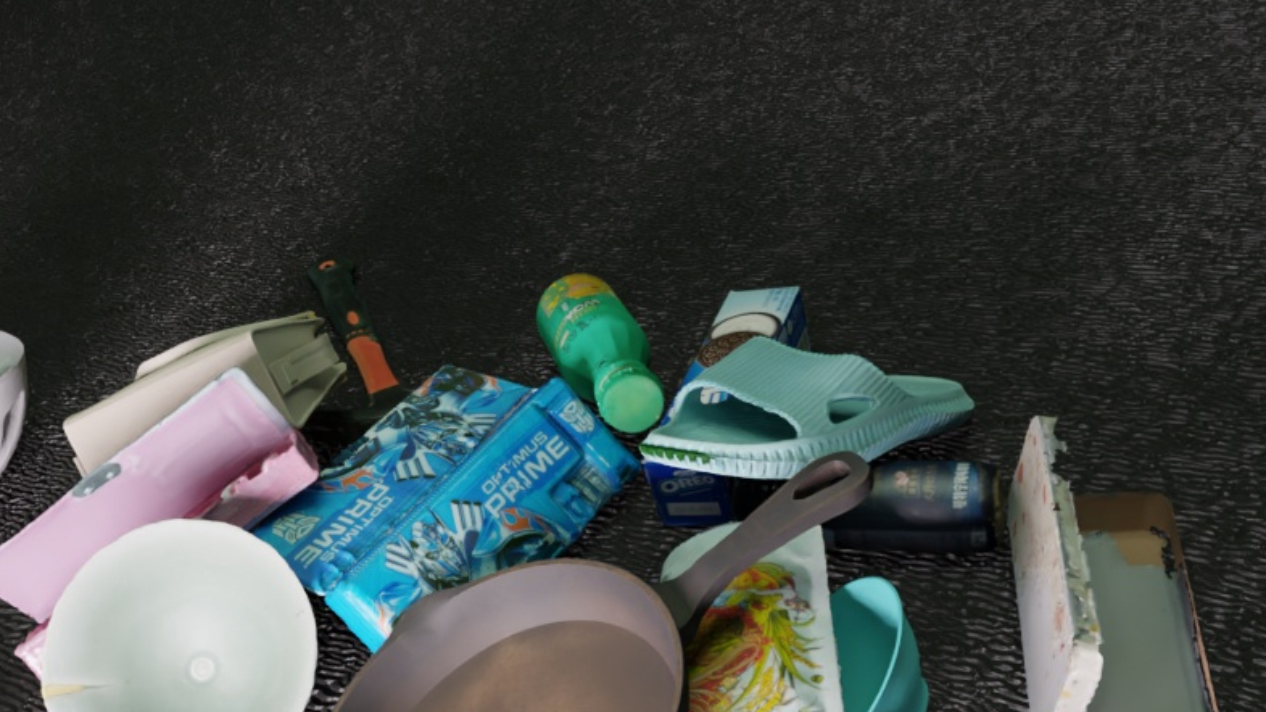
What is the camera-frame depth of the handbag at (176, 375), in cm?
115.3
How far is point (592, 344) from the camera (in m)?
1.060
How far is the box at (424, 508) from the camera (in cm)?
97.3
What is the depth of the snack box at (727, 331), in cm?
103.9
